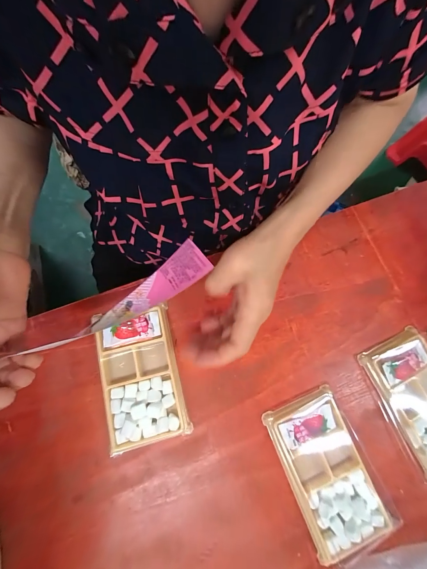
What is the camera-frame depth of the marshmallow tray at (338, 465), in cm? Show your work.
Edges: (294, 399), (366, 550)
Real size parallel to the image plane ≈ 16.3 cm
Size in the image = sqrt((366 - 294)^2 + (550 - 399)^2) = 167 px
Focal length ≈ 260 px
Depth = focal length * real size / size in the image = 260 * 16.3 / 167 = 25.4 cm
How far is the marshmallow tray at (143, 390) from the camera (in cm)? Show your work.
Edges: (128, 321), (154, 443)
Real size parallel to the image plane ≈ 12.9 cm
Size in the image = sqrt((154 - 128)^2 + (443 - 321)^2) = 125 px
Depth = focal length * real size / size in the image = 260 * 12.9 / 125 = 26.8 cm
